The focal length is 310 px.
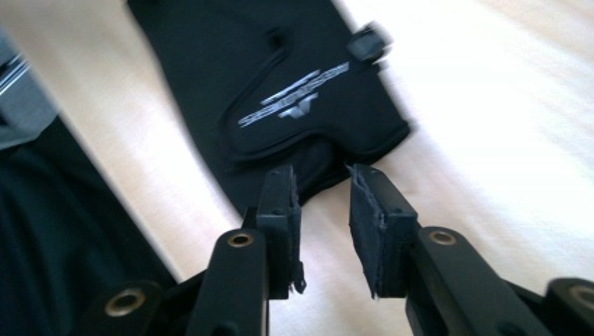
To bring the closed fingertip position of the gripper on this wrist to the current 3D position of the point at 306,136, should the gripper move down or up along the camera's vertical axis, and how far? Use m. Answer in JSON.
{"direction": "up", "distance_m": 0.020}

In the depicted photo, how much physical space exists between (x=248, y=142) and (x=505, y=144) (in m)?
0.12

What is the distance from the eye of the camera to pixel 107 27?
0.21 meters

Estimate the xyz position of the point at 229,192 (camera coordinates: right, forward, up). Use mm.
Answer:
(-31, 140, -11)

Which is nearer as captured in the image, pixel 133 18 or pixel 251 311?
pixel 251 311

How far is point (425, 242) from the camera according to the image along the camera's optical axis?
67 mm

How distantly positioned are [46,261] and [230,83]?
6.57 inches

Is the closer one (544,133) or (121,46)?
(544,133)

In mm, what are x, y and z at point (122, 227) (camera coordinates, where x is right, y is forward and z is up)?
(-125, 218, -43)

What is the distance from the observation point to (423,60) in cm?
15.8

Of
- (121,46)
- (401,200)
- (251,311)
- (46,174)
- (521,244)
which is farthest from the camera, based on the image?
(46,174)

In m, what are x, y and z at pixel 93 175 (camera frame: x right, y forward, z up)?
(-0.171, 0.255, -0.007)

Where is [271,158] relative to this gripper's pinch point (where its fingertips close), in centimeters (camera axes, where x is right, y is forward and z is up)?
(-2.0, 2.5, 1.1)

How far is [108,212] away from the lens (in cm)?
22.7

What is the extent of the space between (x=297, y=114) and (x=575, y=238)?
131 mm

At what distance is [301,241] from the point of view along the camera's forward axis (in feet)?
0.50

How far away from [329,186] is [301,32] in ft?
0.26

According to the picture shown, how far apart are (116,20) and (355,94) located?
0.18 m

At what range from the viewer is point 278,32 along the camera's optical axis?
15.9 cm

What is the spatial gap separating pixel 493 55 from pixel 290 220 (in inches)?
5.68

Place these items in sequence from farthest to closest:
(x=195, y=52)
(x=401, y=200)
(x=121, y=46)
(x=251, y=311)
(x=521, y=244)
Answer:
1. (x=121, y=46)
2. (x=195, y=52)
3. (x=521, y=244)
4. (x=401, y=200)
5. (x=251, y=311)

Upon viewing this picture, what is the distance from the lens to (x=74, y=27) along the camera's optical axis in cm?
21.5

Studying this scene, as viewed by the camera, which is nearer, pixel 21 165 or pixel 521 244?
pixel 521 244

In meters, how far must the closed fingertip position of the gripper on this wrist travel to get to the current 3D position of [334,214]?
0.04

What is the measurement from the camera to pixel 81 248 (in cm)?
20.1

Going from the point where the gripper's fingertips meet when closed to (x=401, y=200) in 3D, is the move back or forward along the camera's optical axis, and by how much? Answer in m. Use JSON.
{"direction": "back", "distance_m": 0.036}

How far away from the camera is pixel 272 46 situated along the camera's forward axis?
0.16 m
